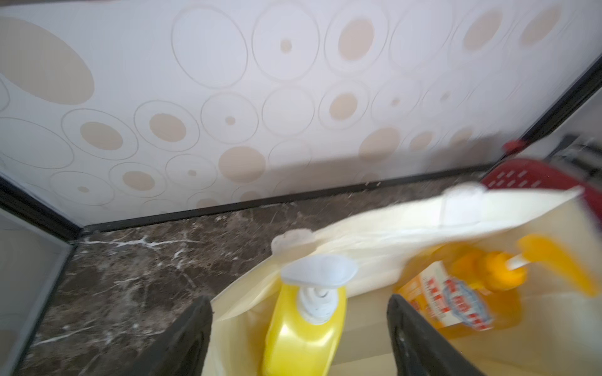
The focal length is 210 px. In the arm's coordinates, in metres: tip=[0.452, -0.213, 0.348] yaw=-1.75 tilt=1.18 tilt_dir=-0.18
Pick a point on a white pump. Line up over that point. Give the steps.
White pump: at (320, 273)
Where the gripper would land: (297, 342)
Gap right in the picture ≈ 0.016 m
Gap up in the picture ≈ 0.030 m
Picture right, in the arm's axes = (cos(yaw), sin(yaw)) = (cos(-1.75), sin(-1.75)) = (-0.178, -0.984)
Picture up, in the arm's axes = (-sin(yaw), cos(yaw)) = (0.984, -0.178)
Move = gap right * picture right + gap up * picture up = 0.016 * (-0.178, -0.984) + 0.030 * (0.984, -0.178) = (0.027, -0.021) m
Target = tip + move = (0.452, -0.213) + (0.027, -0.021) = (0.479, -0.234) m
Distance to move = sqrt(0.027^2 + (-0.021)^2) = 0.034 m
Already lined up (within 0.02 m)? 0.034 >= 0.02, so no
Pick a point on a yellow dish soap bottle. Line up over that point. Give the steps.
Yellow dish soap bottle: at (308, 317)
Where the gripper would land: (297, 342)
Gap right in the picture ≈ 0.009 m
Gap up in the picture ≈ 0.016 m
Picture right, in the arm's axes = (cos(yaw), sin(yaw)) = (cos(-1.75), sin(-1.75)) = (-0.178, -0.984)
Picture up, in the arm's axes = (-sin(yaw), cos(yaw)) = (0.984, -0.178)
Move = gap right * picture right + gap up * picture up = 0.009 * (-0.178, -0.984) + 0.016 * (0.984, -0.178) = (0.014, -0.012) m
Target = tip + move = (0.452, -0.213) + (0.014, -0.012) = (0.466, -0.225) m
Distance to move = sqrt(0.014^2 + (-0.012)^2) = 0.018 m
Already lined up (within 0.02 m)? 0.018 < 0.02, so yes
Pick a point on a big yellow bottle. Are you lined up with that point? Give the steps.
Big yellow bottle: at (458, 284)
Where the gripper would land: (297, 342)
Gap right in the picture ≈ 0.185 m
Gap up in the picture ≈ 0.056 m
Picture right, in the arm's axes = (cos(yaw), sin(yaw)) = (cos(-1.75), sin(-1.75)) = (-0.178, -0.984)
Picture up, in the arm's axes = (-sin(yaw), cos(yaw)) = (0.984, -0.178)
Move = gap right * picture right + gap up * picture up = 0.185 * (-0.178, -0.984) + 0.056 * (0.984, -0.178) = (0.022, -0.192) m
Target = tip + move = (0.452, -0.213) + (0.022, -0.192) = (0.474, -0.405) m
Distance to move = sqrt(0.022^2 + (-0.192)^2) = 0.193 m
Lined up (within 0.02 m)? 0.193 >= 0.02, so no
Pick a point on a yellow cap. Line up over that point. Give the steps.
Yellow cap: at (500, 278)
Where the gripper would land: (297, 342)
Gap right in the picture ≈ 0.206 m
Gap up in the picture ≈ 0.051 m
Picture right, in the arm's axes = (cos(yaw), sin(yaw)) = (cos(-1.75), sin(-1.75)) = (-0.178, -0.984)
Picture up, in the arm's axes = (-sin(yaw), cos(yaw)) = (0.984, -0.178)
Move = gap right * picture right + gap up * picture up = 0.206 * (-0.178, -0.984) + 0.051 * (0.984, -0.178) = (0.014, -0.212) m
Target = tip + move = (0.452, -0.213) + (0.014, -0.212) = (0.466, -0.425) m
Distance to move = sqrt(0.014^2 + (-0.212)^2) = 0.212 m
Already lined up (within 0.02 m)? 0.212 >= 0.02, so no
